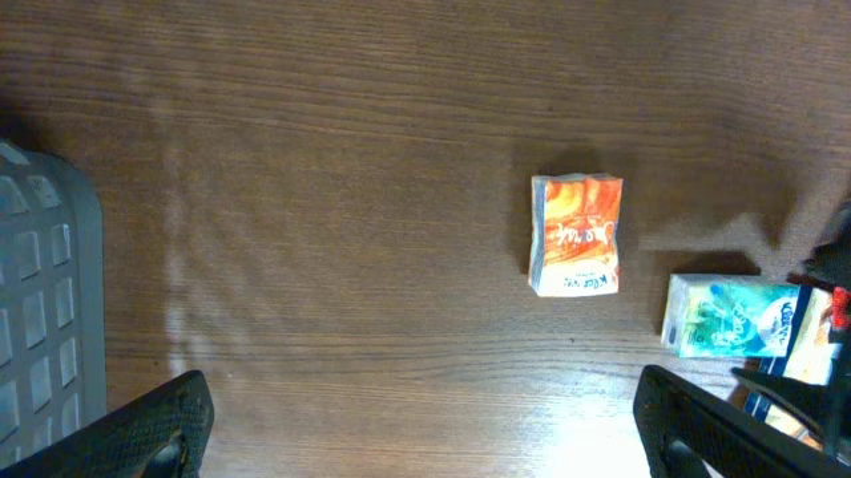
The left/right gap between the gripper fingers and the teal-green packet measures 19.6 cm right.
The distance between the lens and the teal-green packet is 27.8 cm.
